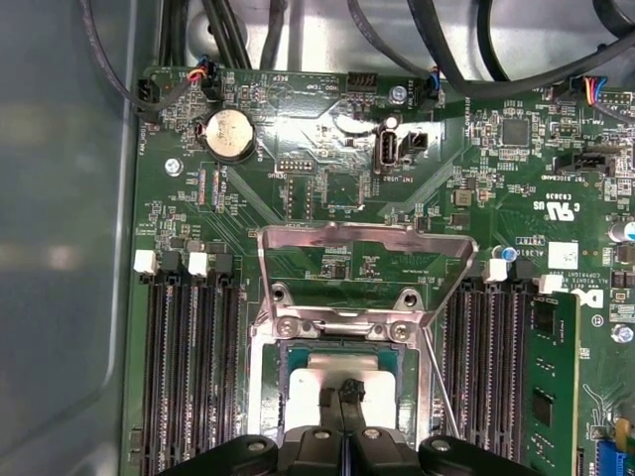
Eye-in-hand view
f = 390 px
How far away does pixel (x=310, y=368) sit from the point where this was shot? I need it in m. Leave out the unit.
0.159

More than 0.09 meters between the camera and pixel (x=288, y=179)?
yep

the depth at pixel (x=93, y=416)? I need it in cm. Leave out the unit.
14.7

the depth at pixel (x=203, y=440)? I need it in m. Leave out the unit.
0.163

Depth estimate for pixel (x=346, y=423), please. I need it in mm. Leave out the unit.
125

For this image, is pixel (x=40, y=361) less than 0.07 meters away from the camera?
nope

